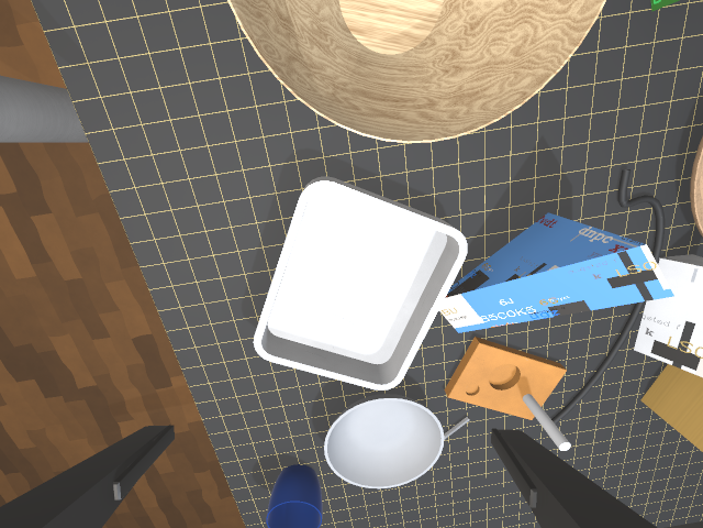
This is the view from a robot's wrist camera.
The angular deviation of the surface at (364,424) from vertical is 90°.
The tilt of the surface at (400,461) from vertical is 42°.
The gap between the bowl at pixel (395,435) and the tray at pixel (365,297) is 1.0 cm.
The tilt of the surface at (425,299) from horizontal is 89°.
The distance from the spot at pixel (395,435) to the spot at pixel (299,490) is 11.5 cm.
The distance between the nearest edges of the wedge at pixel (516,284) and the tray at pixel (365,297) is 0.7 cm.
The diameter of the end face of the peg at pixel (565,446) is 1.1 cm.
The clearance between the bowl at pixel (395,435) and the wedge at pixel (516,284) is 7.8 cm.
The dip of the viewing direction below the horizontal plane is 69°.
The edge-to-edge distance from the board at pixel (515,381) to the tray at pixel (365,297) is 6.6 cm.
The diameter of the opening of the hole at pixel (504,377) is 3.3 cm.
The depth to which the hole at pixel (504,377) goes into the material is 0.8 cm.
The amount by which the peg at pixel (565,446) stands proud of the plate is 5.9 cm.
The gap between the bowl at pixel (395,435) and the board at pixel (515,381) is 2.5 cm.
